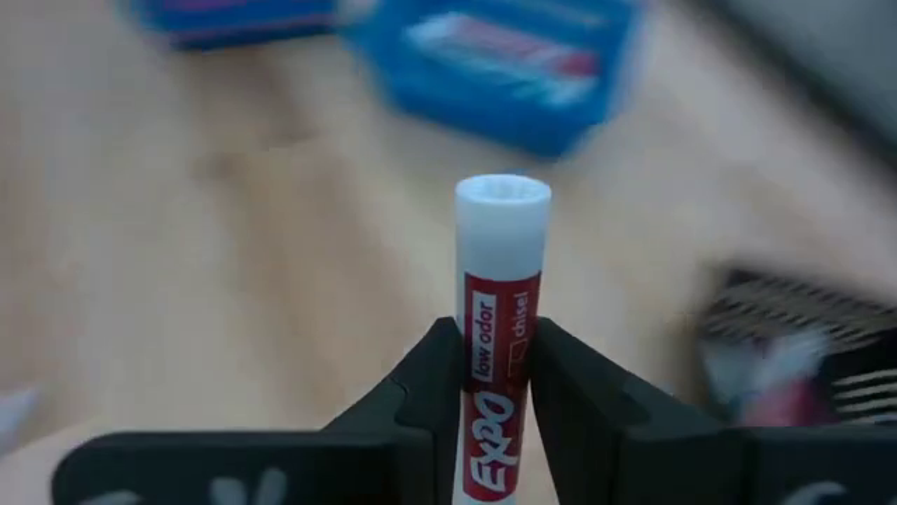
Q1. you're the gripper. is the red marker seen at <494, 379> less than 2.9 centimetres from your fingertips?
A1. Yes

